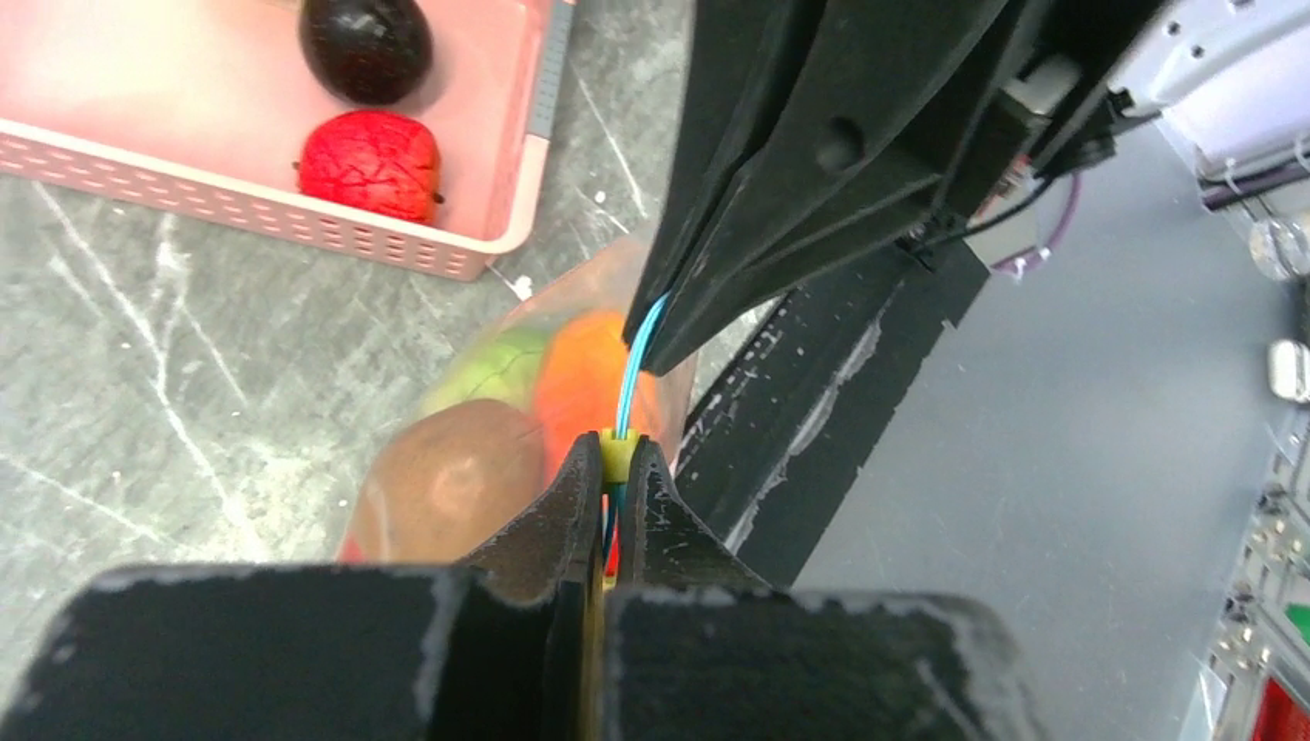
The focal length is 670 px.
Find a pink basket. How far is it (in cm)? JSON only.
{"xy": [166, 101], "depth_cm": 33.8}
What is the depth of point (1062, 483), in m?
0.543
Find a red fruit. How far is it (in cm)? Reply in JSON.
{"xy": [369, 161], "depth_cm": 30.9}
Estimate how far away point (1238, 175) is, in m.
0.662
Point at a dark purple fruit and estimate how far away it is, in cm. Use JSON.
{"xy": [366, 37], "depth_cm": 32.8}
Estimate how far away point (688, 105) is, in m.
0.125
